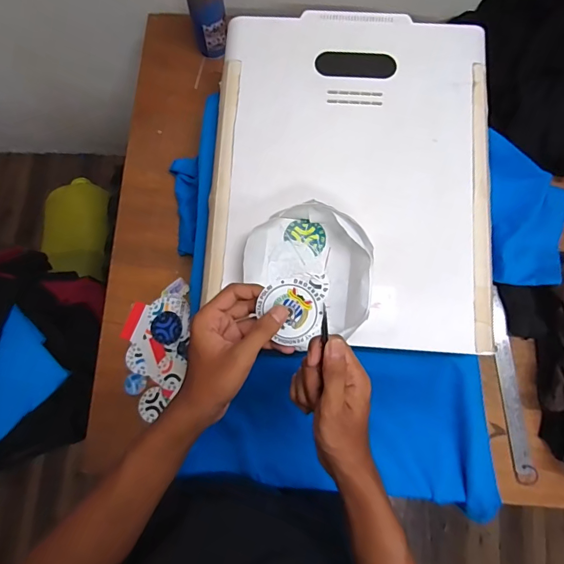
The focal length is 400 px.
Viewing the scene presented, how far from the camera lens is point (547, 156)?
0.710 m

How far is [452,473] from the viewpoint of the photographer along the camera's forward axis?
26.74 inches

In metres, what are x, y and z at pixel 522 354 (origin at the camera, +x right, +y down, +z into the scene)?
(0.411, 0.122, 0.720)

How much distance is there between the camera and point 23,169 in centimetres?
155.3

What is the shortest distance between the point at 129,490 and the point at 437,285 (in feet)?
1.458

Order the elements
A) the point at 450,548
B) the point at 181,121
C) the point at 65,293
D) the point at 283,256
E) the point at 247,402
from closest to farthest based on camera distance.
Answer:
the point at 283,256 < the point at 247,402 < the point at 181,121 < the point at 65,293 < the point at 450,548

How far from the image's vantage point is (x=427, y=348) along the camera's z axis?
55.9cm

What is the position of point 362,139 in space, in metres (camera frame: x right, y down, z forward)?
(0.119, -0.211, 0.593)

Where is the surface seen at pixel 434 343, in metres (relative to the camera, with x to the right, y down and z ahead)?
(0.204, 0.082, 0.561)

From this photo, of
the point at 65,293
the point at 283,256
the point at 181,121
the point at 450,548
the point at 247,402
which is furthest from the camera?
the point at 450,548

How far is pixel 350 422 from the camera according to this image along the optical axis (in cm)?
38.2

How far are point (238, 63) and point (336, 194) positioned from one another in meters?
0.261

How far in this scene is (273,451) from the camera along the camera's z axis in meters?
0.684

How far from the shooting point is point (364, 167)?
1.919ft

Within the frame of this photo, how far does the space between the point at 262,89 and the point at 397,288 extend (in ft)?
1.169

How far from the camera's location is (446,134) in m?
0.593

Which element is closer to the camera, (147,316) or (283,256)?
(283,256)

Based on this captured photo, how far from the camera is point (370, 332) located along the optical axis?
0.553 metres

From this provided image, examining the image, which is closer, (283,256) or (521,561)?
(283,256)

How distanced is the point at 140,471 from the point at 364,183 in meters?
0.451

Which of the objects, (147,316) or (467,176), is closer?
(467,176)

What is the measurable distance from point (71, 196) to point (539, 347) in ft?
4.618

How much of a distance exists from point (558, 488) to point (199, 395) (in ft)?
2.083
